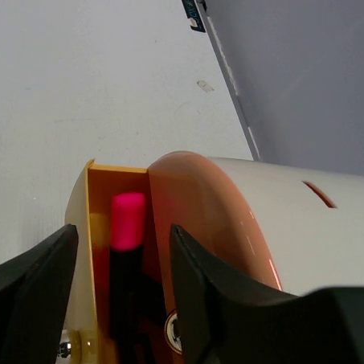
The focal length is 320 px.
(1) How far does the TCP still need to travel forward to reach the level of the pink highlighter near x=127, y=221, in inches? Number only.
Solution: 1.3
